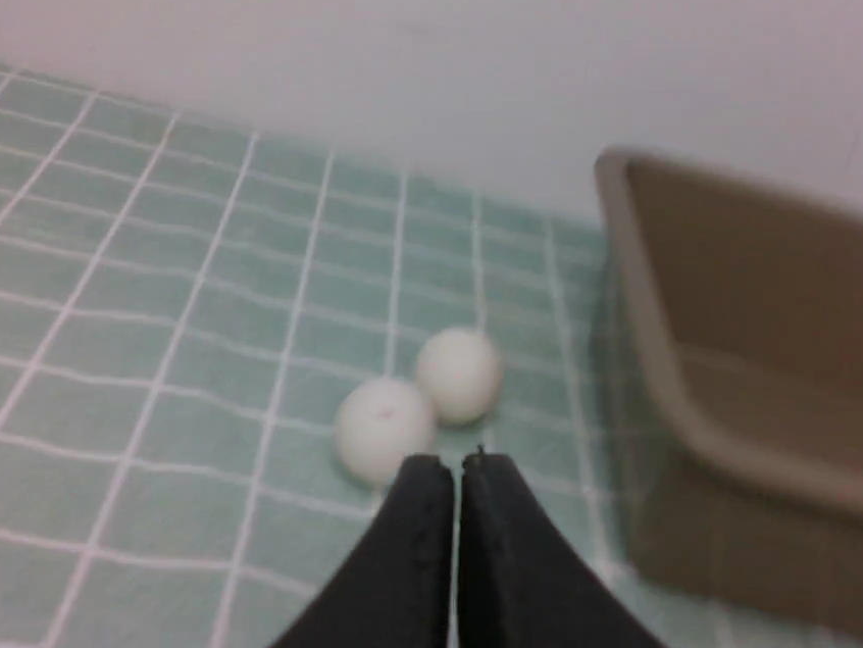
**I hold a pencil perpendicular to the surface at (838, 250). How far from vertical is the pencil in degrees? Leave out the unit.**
82

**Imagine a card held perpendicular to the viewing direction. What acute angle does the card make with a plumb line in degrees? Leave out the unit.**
34

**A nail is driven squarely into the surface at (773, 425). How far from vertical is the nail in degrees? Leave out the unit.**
1

